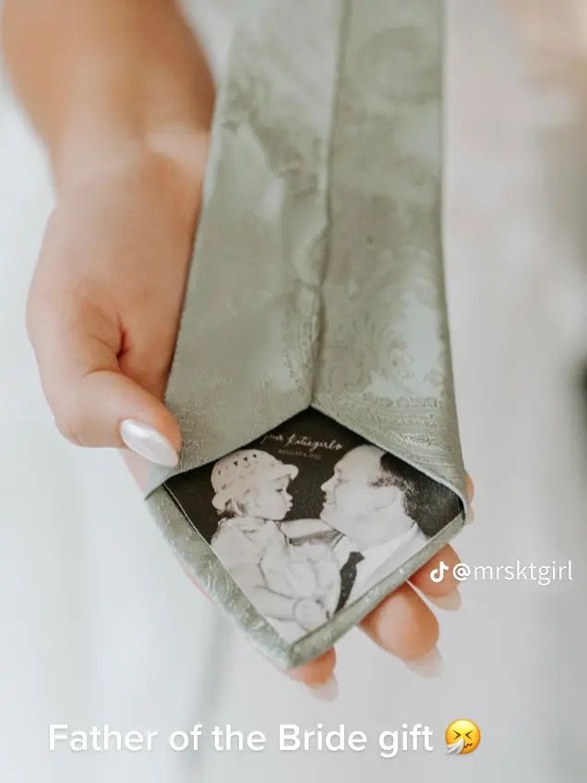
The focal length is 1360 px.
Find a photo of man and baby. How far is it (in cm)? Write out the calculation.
Position in the image: (312, 519)
Edges: (190, 522), (459, 513)
Apparent span = sqrt((459 - 190)^2 + (522 - 513)^2) = 269 px
Physical span: about 7.2 cm
Distance from the camera = focal length * physical span / apparent span = 1360 * 7.2 / 269 = 36.4 cm
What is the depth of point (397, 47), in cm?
50.0
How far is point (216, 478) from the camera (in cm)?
36.6
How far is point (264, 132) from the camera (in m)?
0.450
